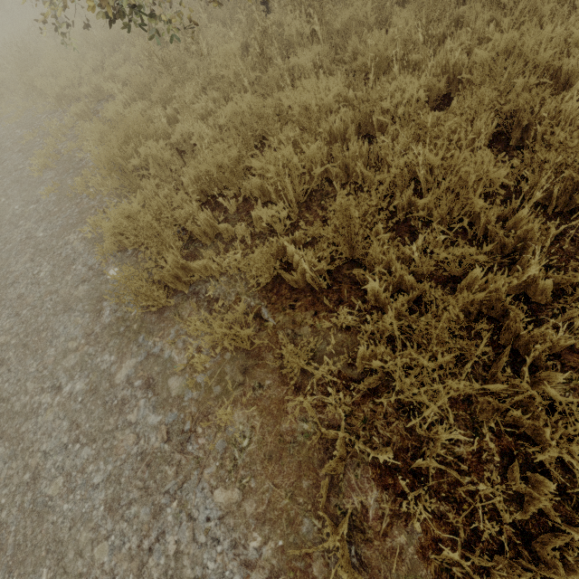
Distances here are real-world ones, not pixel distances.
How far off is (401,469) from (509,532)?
58cm

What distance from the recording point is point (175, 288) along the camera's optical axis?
9.74 feet

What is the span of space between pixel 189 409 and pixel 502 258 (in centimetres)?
285

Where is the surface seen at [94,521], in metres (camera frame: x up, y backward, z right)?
(-1.75, -2.18, -1.47)

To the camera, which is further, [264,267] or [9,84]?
[9,84]

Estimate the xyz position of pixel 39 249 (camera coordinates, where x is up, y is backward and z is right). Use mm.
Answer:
(615, -4422, -3821)

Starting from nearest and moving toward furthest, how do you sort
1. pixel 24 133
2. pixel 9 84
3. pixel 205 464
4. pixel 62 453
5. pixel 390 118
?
pixel 205 464, pixel 62 453, pixel 390 118, pixel 24 133, pixel 9 84

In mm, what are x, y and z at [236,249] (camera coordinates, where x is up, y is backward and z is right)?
(451, -3240, -592)

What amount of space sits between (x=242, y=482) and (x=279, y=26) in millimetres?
7107

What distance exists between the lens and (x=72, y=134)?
21.6 ft

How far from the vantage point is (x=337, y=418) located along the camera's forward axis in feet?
6.34

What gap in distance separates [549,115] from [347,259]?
2.14m

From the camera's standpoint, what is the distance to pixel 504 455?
5.66ft

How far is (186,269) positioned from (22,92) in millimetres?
11848

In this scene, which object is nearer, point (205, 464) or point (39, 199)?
point (205, 464)

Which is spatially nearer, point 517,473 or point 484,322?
point 517,473

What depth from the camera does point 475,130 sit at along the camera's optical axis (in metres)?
2.73

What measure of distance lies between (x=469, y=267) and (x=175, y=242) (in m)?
2.84

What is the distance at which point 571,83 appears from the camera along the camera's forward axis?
9.37 feet

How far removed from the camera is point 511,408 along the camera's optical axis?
168cm

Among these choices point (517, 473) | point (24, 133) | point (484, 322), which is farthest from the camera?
point (24, 133)

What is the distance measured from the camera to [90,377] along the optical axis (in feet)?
9.46

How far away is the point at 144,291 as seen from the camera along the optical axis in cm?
279
